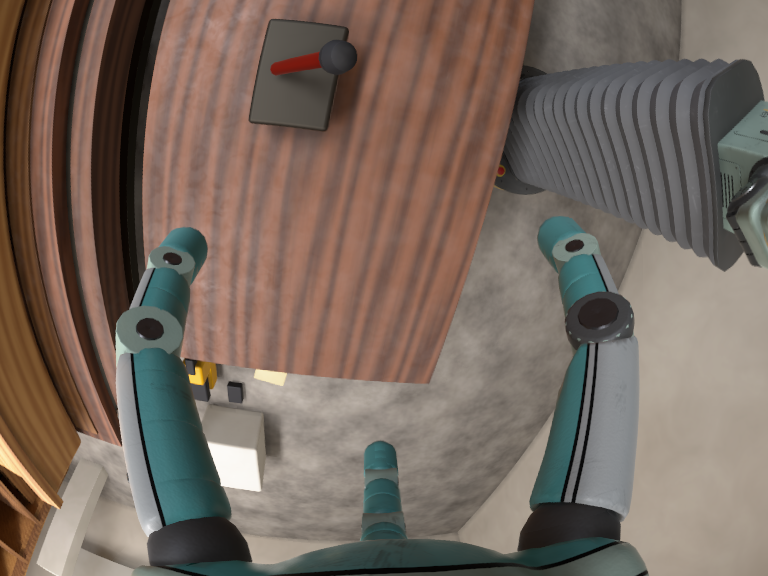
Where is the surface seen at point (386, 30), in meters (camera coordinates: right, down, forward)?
(0.004, -0.454, 0.459)

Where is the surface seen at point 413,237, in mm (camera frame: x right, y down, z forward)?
(58, -99, 643)

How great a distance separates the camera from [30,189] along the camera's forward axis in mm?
477

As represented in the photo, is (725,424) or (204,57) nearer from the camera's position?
(204,57)

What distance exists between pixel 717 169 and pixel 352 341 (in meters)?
0.804

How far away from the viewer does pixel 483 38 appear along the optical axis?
0.479m

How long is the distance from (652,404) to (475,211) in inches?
73.37

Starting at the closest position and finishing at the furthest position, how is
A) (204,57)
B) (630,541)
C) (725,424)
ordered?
(204,57) < (725,424) < (630,541)

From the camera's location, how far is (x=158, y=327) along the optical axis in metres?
0.065

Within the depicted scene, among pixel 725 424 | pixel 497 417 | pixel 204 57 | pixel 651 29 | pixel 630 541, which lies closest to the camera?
pixel 204 57

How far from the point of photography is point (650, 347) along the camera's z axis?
5.090 ft

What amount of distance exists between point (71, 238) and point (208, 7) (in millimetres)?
703

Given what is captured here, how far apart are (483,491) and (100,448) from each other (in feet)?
12.243

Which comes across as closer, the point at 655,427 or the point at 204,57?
the point at 204,57

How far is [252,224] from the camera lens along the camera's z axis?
0.585 meters

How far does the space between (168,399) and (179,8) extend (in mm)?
710

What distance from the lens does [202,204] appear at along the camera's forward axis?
551 millimetres

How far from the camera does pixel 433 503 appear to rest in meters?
2.757

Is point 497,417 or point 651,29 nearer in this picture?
point 651,29

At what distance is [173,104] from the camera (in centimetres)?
45.6

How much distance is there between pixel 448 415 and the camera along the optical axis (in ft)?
6.996

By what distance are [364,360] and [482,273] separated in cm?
109.7

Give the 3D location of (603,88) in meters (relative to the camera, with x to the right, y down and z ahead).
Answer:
(0.475, -0.431, 0.511)
